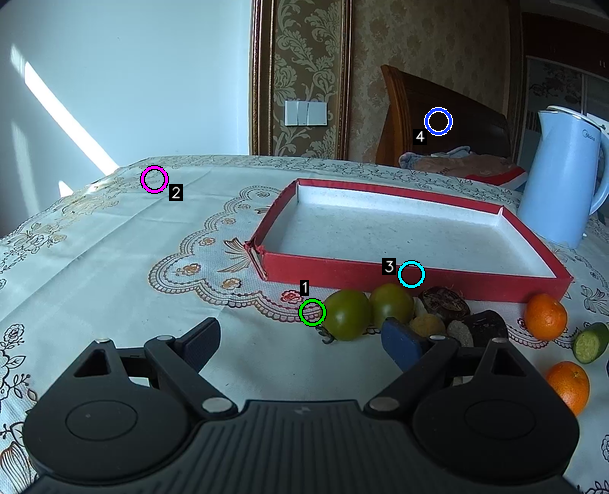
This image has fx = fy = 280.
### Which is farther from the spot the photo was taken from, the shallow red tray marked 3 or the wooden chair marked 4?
the wooden chair

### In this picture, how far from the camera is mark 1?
20.8 centimetres

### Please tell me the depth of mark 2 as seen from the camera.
49.4 centimetres

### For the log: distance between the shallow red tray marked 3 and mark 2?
49.8 centimetres

